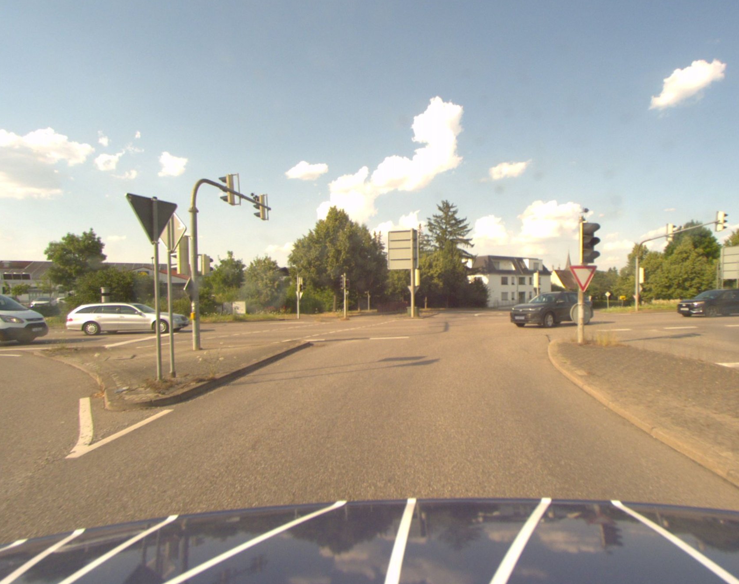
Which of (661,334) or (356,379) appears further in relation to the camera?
(661,334)

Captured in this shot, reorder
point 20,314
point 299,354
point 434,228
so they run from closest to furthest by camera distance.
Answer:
point 299,354 → point 20,314 → point 434,228

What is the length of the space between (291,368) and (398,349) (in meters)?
3.83

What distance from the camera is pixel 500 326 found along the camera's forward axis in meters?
20.1

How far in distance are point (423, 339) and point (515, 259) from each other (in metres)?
68.5

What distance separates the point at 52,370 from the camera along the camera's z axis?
10.7 m

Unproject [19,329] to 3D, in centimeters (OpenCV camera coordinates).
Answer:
(-1218, 135, 1551)

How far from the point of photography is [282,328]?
22.7 meters

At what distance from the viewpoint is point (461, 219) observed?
6336 centimetres

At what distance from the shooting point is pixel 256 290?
1593 inches

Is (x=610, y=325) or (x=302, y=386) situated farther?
(x=610, y=325)

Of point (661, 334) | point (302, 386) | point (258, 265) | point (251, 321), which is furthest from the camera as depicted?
point (258, 265)

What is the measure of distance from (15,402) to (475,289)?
62.0m

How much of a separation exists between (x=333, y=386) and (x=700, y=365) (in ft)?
26.0

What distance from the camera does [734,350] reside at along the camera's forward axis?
31.9 feet

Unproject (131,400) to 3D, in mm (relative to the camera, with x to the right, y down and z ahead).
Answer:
(-3642, 1686, 6611)

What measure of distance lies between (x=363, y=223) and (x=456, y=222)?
27.3 metres

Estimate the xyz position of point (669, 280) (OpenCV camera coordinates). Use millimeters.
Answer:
(38828, -1487, 47185)

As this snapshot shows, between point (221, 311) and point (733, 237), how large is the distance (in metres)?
56.2

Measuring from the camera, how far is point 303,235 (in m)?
35.5

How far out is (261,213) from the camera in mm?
19152

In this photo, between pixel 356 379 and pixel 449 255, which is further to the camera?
pixel 449 255

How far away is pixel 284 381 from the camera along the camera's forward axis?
8.17m
